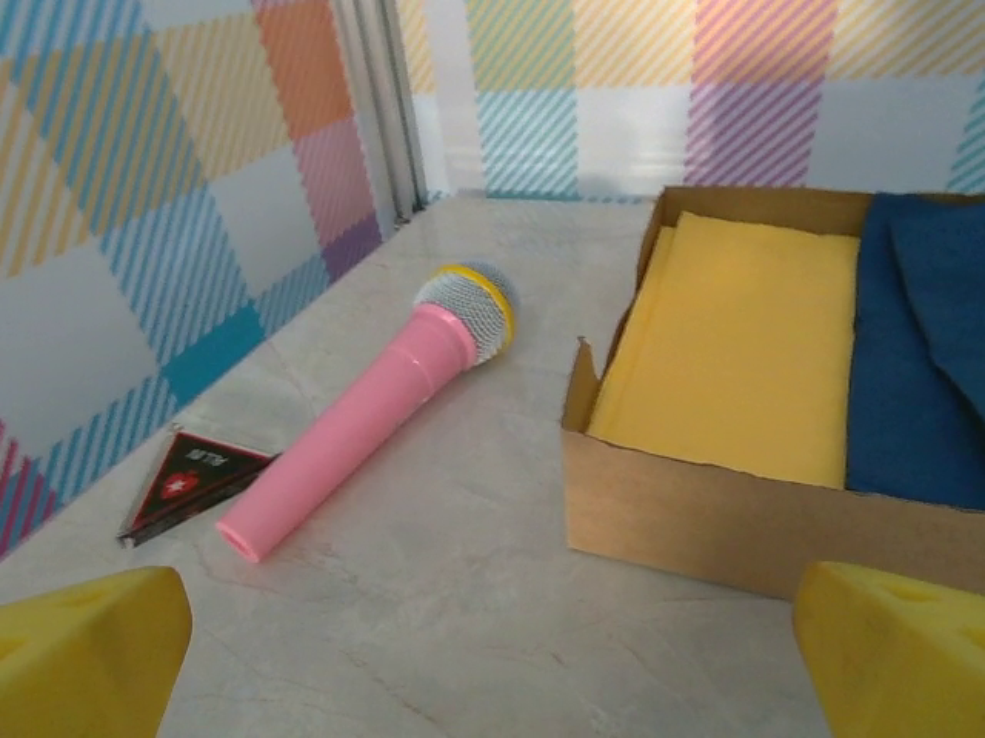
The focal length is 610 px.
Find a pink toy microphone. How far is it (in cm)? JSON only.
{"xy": [459, 323], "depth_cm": 27.8}
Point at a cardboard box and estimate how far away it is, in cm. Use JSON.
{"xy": [710, 523], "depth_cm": 17.7}
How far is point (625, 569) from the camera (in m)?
0.205
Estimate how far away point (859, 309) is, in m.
0.255
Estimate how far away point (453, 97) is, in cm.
52.0
